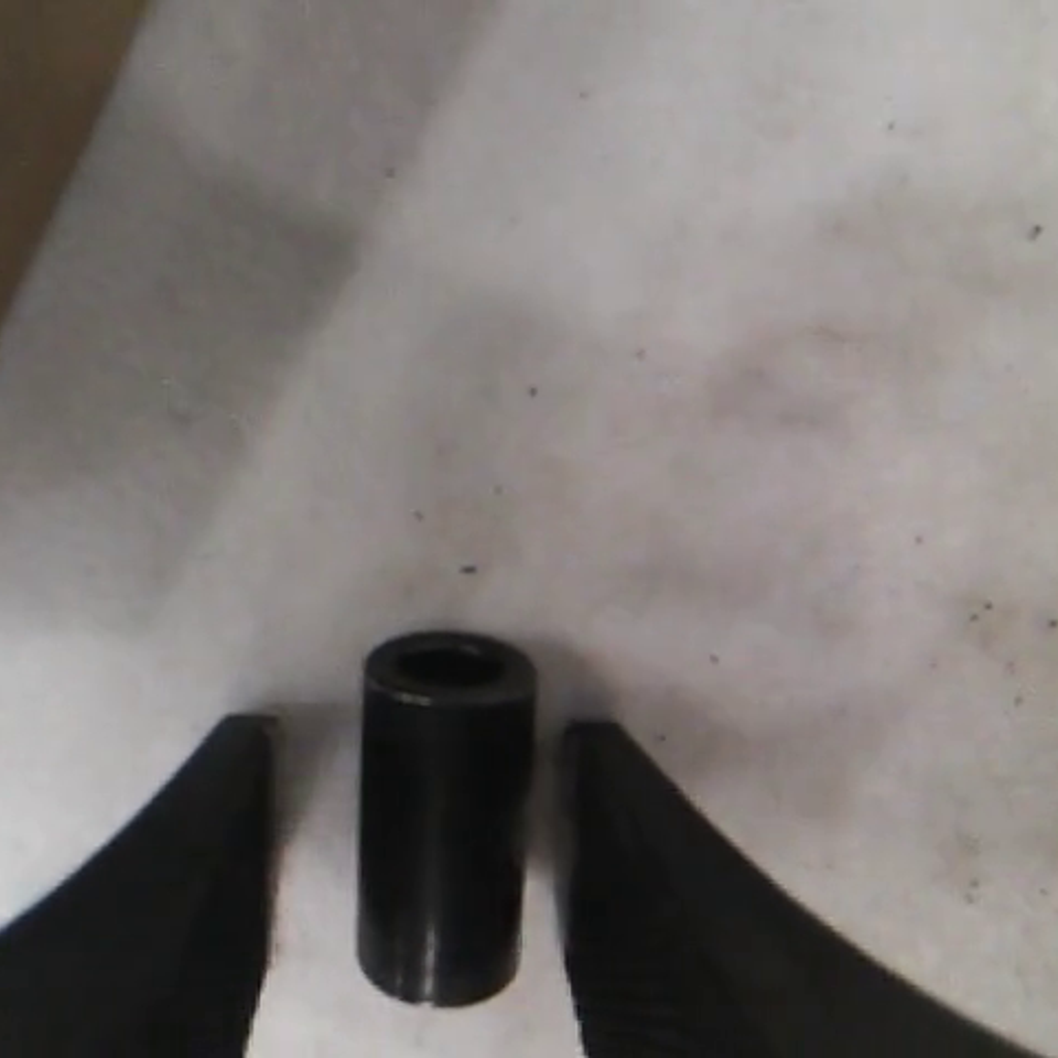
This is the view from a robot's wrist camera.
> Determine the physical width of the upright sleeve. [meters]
0.016 m
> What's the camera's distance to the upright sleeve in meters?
0.106 m
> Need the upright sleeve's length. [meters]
0.037 m
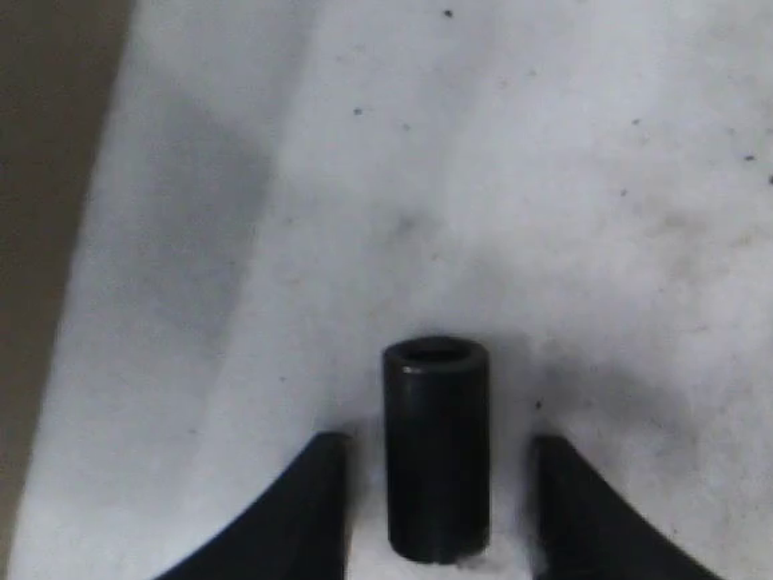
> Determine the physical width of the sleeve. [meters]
0.018 m
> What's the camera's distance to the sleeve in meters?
0.107 m
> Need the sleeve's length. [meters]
0.038 m
